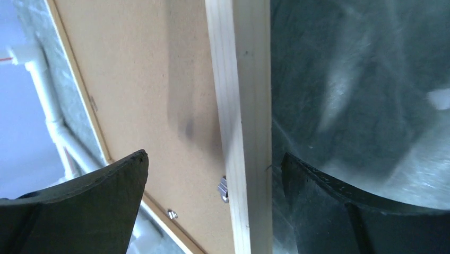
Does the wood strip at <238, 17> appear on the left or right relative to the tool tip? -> right
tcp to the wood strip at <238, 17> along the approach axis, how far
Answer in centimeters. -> 0.7
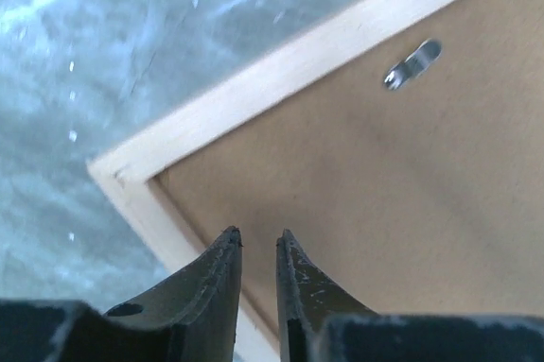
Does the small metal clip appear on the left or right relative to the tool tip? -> right
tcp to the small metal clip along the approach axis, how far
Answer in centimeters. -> 4.7
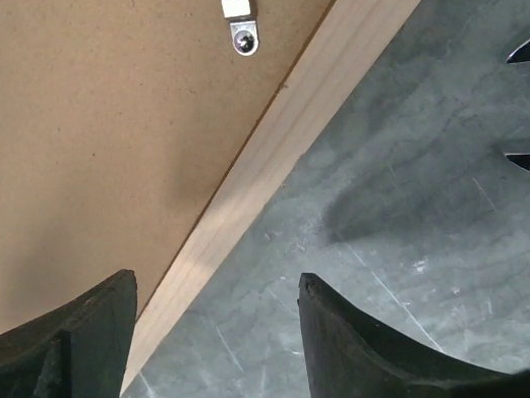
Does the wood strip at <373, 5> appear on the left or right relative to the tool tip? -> right
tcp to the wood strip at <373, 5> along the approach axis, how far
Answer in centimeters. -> 2.2
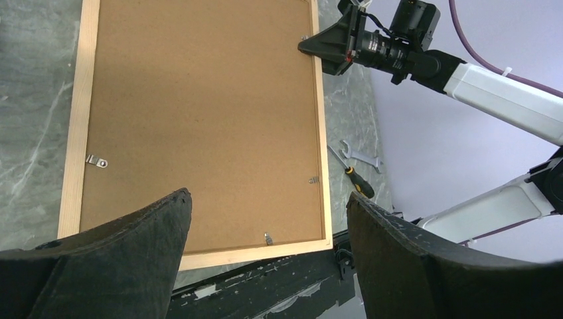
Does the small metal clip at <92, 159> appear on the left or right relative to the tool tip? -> left
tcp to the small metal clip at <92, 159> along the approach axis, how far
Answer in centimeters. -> 9.1
